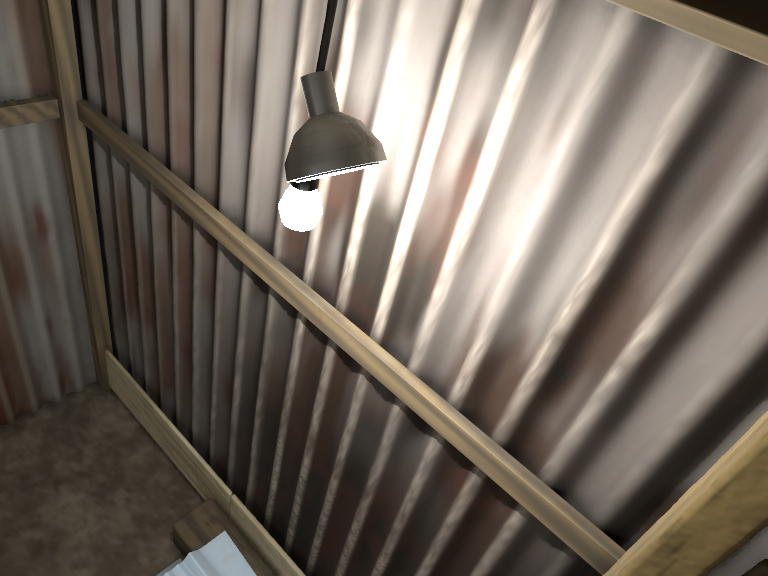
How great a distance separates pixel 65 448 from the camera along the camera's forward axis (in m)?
2.308

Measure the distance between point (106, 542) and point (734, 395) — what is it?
2.074m

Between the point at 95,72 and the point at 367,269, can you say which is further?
the point at 95,72

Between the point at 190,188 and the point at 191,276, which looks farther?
the point at 191,276

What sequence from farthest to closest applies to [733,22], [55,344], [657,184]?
[55,344] → [657,184] → [733,22]

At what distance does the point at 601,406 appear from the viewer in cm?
92.7

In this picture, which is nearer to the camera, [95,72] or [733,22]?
[733,22]

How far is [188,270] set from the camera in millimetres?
1768

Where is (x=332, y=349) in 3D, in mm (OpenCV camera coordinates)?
(-119, 142, 1370)

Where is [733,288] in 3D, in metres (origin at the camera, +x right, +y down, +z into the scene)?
(0.441, 0.001, 0.749)

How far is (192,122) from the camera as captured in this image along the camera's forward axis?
1450 mm

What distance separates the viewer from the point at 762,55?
0.596 metres

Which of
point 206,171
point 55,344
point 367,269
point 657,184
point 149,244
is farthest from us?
point 55,344

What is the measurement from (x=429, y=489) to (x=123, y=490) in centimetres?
143.8

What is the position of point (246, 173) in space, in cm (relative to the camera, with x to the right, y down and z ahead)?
(-31.8, -26.5, 137.3)

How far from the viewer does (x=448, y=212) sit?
101.4cm

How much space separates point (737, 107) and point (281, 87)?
816mm

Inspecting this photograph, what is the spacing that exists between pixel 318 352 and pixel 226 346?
446mm

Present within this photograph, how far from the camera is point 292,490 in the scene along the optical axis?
1840 mm

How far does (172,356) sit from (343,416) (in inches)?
35.86

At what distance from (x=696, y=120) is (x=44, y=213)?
75.72 inches

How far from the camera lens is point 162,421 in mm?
2213

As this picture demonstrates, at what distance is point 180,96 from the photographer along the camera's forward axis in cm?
142.9
